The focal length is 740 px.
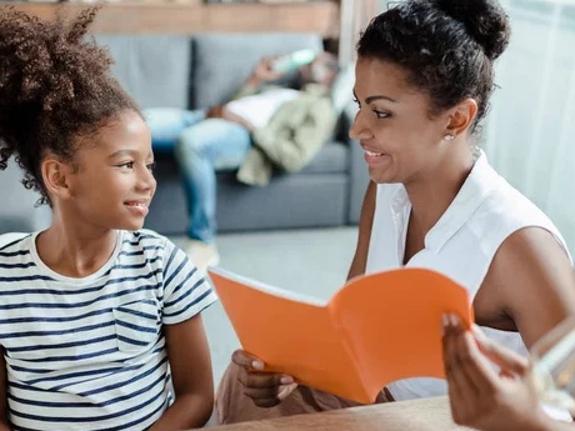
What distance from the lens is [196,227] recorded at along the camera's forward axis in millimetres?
2851

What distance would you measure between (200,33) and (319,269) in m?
1.47

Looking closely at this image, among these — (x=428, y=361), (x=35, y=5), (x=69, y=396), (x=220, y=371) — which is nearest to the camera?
(x=428, y=361)

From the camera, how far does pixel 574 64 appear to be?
7.49 feet

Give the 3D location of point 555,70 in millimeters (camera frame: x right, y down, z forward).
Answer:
(868, -469, 2415)

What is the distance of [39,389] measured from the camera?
1042 mm

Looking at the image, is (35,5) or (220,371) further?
(35,5)

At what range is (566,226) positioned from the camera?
94.0 inches

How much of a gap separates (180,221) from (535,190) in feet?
4.52

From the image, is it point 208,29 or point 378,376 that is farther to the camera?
point 208,29

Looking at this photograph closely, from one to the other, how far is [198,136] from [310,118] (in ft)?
1.53

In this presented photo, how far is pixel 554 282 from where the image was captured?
0.90 metres

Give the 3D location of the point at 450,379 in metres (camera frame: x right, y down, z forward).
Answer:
(0.15, 0.15, 0.68)

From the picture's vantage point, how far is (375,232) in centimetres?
128

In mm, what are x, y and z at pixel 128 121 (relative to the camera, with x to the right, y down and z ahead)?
(-231, -136, 1077)

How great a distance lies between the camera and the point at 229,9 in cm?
365

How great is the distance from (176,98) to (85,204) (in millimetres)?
2377

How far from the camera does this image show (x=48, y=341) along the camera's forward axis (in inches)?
40.6

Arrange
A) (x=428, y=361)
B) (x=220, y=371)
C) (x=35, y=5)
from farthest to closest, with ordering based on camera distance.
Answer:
(x=35, y=5)
(x=220, y=371)
(x=428, y=361)

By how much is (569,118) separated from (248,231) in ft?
4.58

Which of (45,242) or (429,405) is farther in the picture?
(45,242)

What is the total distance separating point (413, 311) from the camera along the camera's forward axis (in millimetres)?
732

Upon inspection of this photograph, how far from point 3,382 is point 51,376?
0.25 feet
